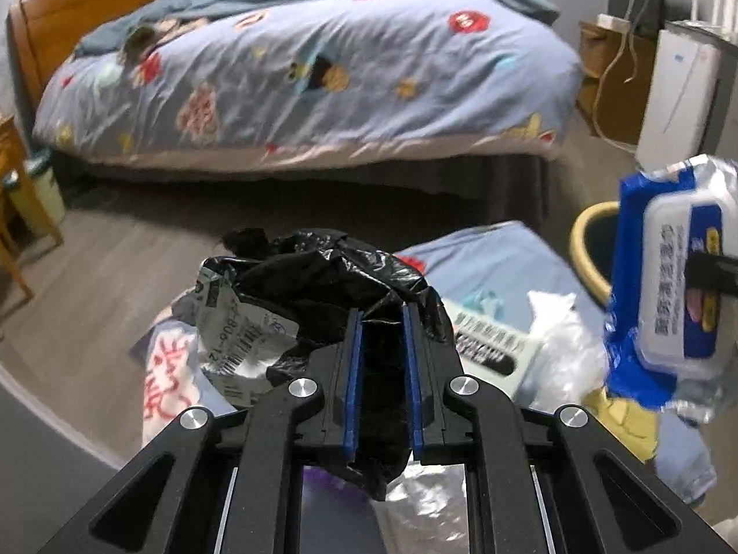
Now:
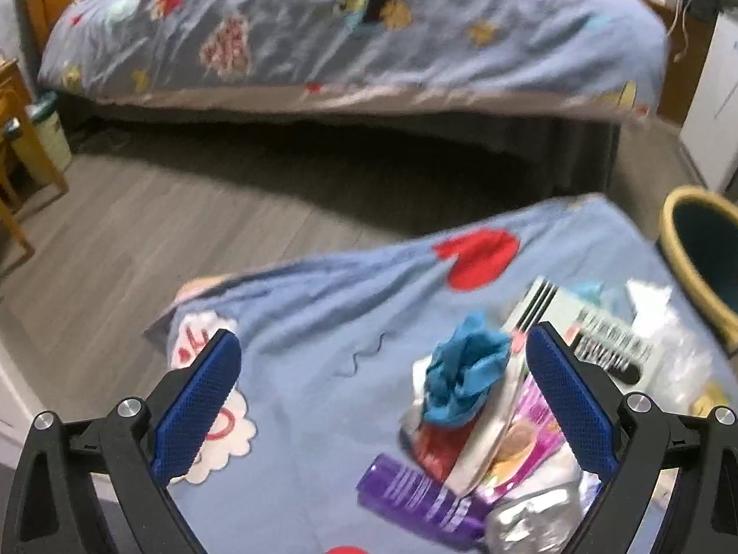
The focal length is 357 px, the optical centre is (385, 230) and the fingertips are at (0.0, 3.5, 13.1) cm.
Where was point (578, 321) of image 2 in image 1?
[457, 323]
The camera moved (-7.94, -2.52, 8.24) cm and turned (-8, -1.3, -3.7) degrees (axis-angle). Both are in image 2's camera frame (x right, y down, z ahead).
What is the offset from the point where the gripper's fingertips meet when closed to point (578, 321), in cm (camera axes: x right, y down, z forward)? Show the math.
Same point in image 1: (457, 323)
Lens distortion: too large to triangulate
Estimated depth ≈ 24.0 cm
Right of the camera ≈ 14.9 cm
Down from the camera ≈ 7.0 cm
Offset = (right, down, depth) - fingertips = (14.9, 7.0, 24.0) - (0.0, 3.5, 13.1) = (14.9, 3.5, 10.9) cm
If I closed now, would that point be between the fingertips? no
